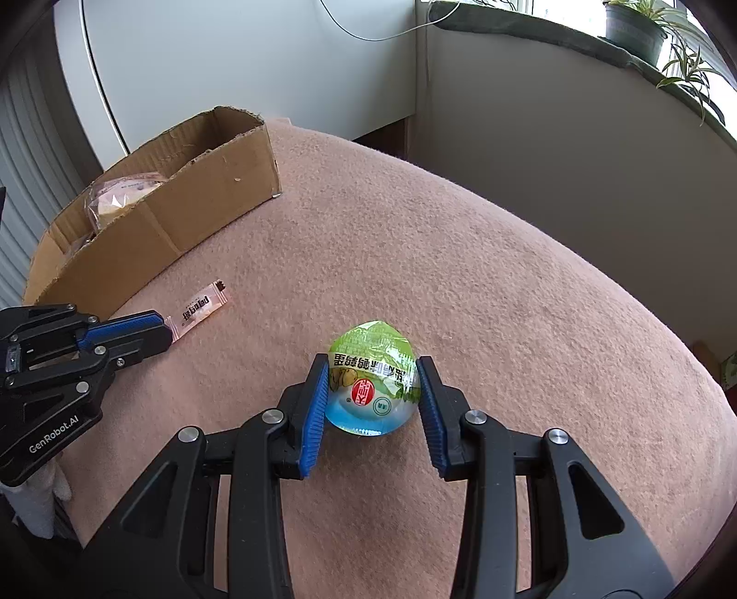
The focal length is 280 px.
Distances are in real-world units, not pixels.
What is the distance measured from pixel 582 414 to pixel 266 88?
517 millimetres

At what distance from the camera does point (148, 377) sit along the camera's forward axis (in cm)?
12.6

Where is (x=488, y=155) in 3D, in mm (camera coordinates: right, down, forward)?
(271, -311, 558)

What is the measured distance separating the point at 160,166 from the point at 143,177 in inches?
2.63

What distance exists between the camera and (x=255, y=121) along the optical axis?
0.596 ft

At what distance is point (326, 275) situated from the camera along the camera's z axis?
16.3cm

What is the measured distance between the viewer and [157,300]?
16.0 cm

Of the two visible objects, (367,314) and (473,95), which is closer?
(367,314)

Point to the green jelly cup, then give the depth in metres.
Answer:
(371,377), 0.105 metres

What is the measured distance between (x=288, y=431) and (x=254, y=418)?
1.1 centimetres

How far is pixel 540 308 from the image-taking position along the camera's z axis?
0.468 ft

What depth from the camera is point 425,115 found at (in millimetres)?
606

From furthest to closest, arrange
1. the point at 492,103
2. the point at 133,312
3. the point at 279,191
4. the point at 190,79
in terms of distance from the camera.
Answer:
1. the point at 492,103
2. the point at 190,79
3. the point at 279,191
4. the point at 133,312

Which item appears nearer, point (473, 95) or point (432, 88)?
point (473, 95)

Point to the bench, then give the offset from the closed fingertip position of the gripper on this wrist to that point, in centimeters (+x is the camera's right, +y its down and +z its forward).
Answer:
[460,257], offset (5.4, -5.7, 3.7)

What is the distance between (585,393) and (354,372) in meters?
0.122

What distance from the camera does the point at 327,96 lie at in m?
0.426

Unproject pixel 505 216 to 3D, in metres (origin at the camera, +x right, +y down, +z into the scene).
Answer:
(0.099, -0.055, 0.187)

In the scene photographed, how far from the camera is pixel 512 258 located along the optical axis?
0.539 ft
